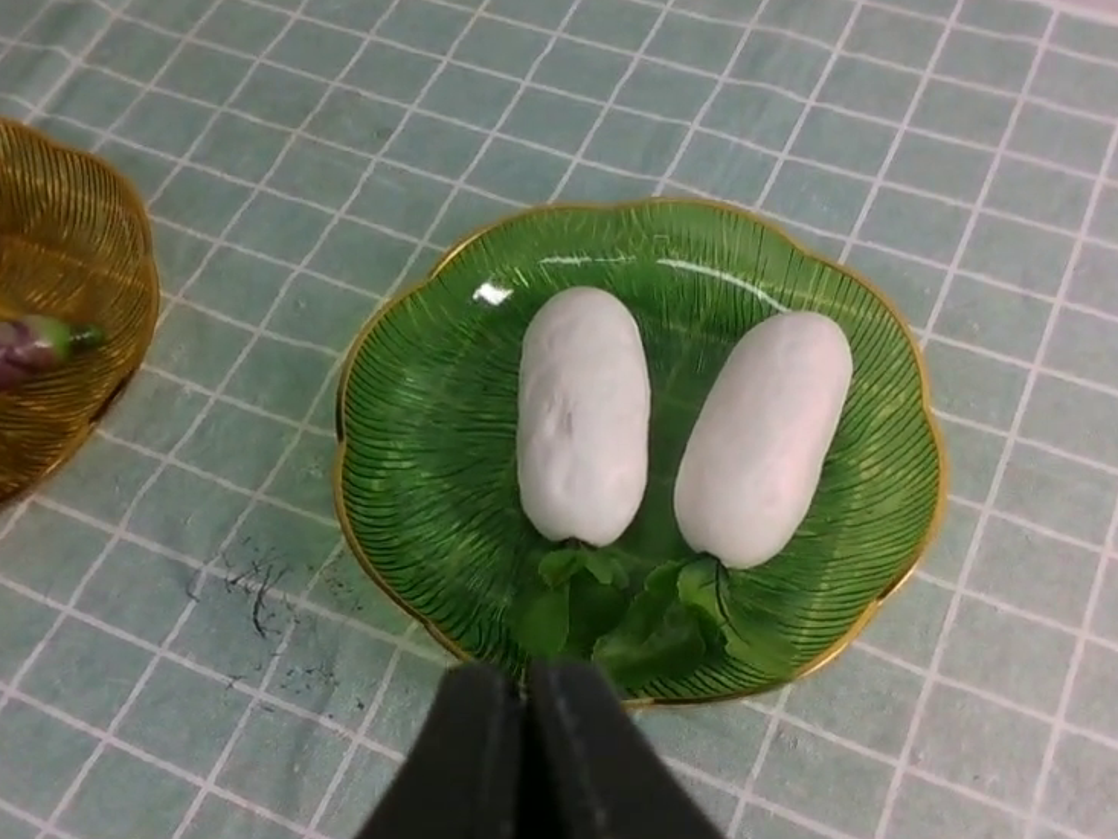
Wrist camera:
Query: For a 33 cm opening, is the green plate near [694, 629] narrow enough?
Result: Yep
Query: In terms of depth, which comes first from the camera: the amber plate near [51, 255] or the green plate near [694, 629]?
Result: The green plate
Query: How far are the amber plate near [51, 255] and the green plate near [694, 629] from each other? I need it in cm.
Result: Approx. 37.6 cm
